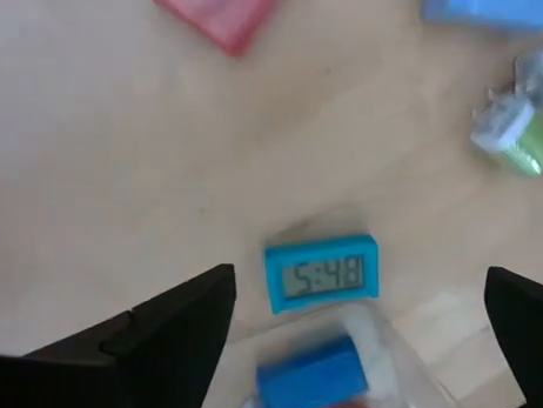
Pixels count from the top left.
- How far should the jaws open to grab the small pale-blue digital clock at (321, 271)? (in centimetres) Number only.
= 3.5
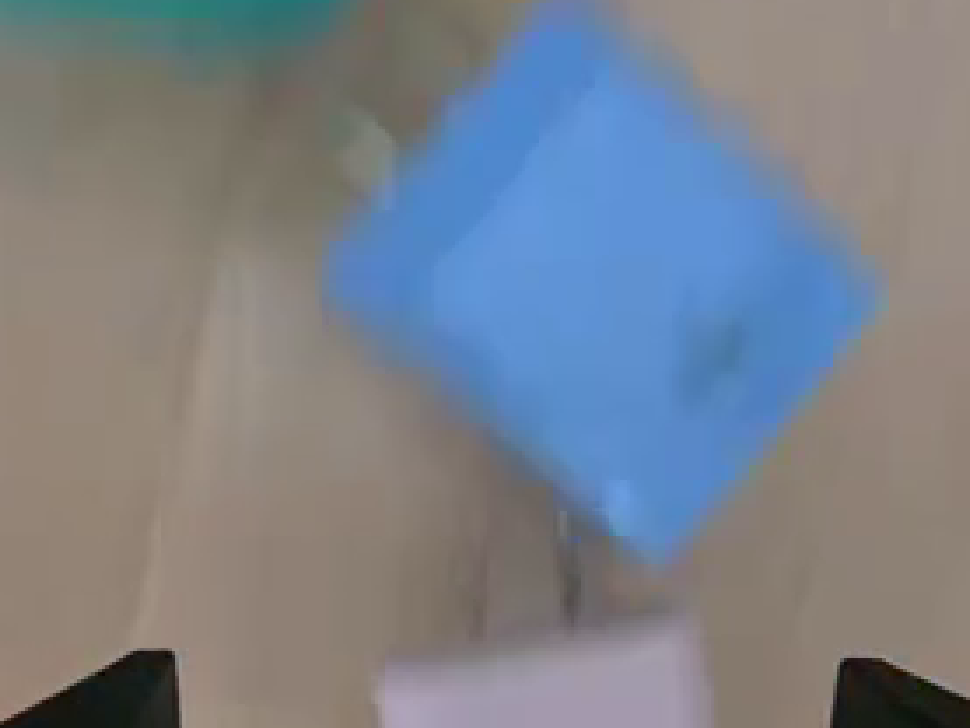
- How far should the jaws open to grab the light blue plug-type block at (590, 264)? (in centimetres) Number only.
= 5.6
